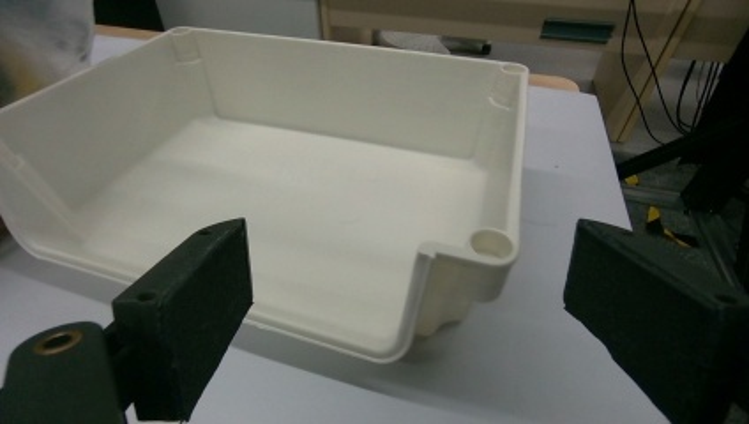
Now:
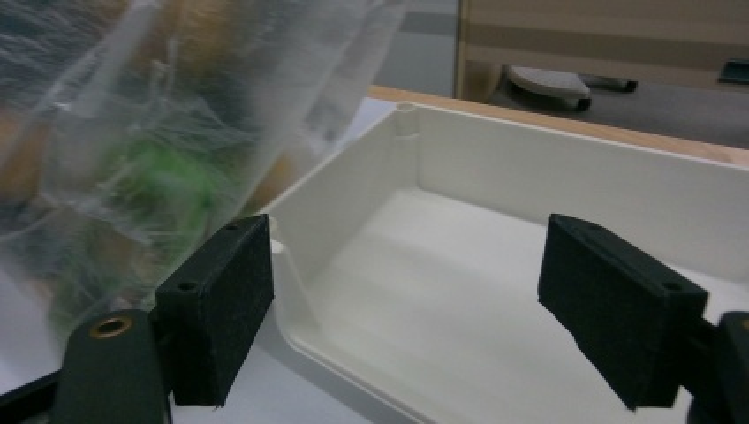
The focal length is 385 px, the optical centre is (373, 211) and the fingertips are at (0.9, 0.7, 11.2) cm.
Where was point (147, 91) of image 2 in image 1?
out of view
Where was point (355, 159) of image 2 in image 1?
[119, 80]
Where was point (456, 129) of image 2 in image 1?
[236, 51]
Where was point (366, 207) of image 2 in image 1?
[151, 134]
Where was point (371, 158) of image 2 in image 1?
[145, 81]
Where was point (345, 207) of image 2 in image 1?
[116, 130]
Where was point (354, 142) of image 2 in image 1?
[113, 60]
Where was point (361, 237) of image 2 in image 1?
[147, 163]
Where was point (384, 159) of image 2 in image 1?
[164, 85]
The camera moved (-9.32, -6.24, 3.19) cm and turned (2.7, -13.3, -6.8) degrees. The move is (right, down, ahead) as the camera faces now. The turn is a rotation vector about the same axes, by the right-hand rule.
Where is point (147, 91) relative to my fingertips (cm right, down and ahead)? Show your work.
Match in image 1: out of view, so can't triangulate
Depth ≈ 18.1 cm
Right of the camera = (x - centre x) · depth / focal length = (147 - 373) · 18.1 / 385 = -10.6 cm
Down from the camera = (y - centre y) · depth / focal length = (91 - 211) · 18.1 / 385 = -5.6 cm
From the fingertips = (right, down, depth) - fingertips = (-10.6, -5.6, 18.1) - (0.9, 0.7, 11.2) = (-11.5, -6.3, 6.9) cm
Would the fingertips close on that exact spot? no
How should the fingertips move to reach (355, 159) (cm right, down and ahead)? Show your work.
Match in image 1: (119, 80)
Lens distortion: small
Without the rotation = (119, 80) rotated by (-2.7, 13.3, 6.8) degrees = (248, 92)
Disparity in x = 248 - 355 = -107 px
Pixels from centre = 248 - 373 = -125 px
Depth = (focal length · move right - pixels from centre · move ahead) / disparity = (385 · (-9.32) - (-125) · 3.19) / (-107) = (-3588.2 - (-398.75)) / (-107) = -3189.45 / (-107) = 29.8 cm
Right of the camera = (x - centre x) · depth / focal length = (355 - 373) · 29.8 / 385 = -1.4 cm
Down from the camera = (y - centre y) · depth / focal length = (159 - 211) · 29.8 / 385 = -4.0 cm
From the fingertips = (right, down, depth) - fingertips = (-1.4, -4.0, 29.8) - (0.9, 0.7, 11.2) = (-2.3, -4.7, 18.6) cm
Would the fingertips close on that exact spot? no
